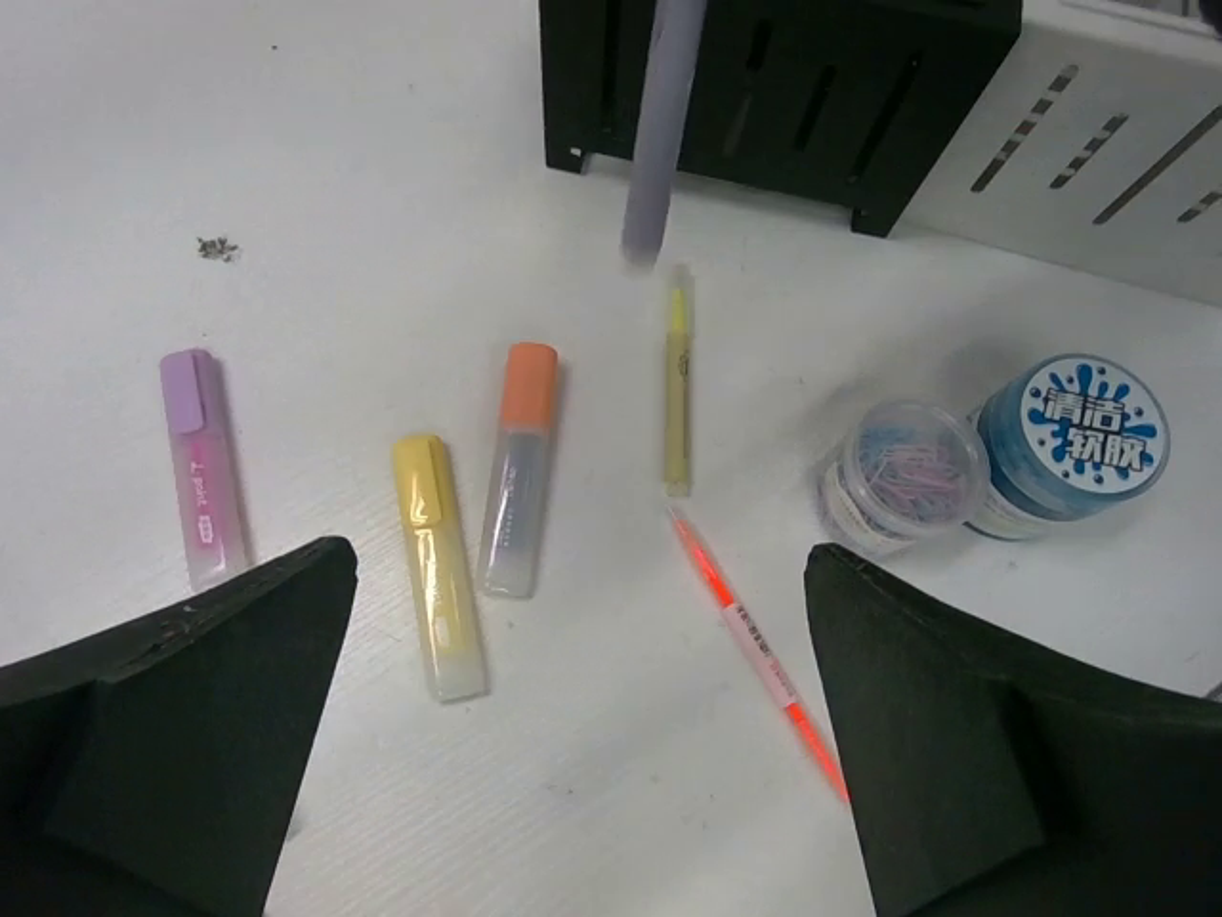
Query: To hold on to the pink highlighter at (214, 543) with a single half-width crop, which side should I cut away, right or left?
Result: right
Query: Which direction, left or right, would the yellow highlighter at (451, 650) need to go to end up on the other side of the pink highlighter at (214, 543) as seen by the camera?
Result: left
